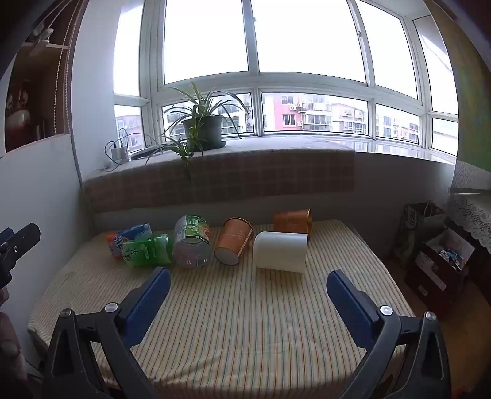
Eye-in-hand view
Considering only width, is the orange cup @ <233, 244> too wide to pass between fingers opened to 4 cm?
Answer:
yes
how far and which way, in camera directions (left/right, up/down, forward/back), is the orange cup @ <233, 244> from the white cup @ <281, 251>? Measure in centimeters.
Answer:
8.6 to the left, then 0.7 up, then 4.3 forward
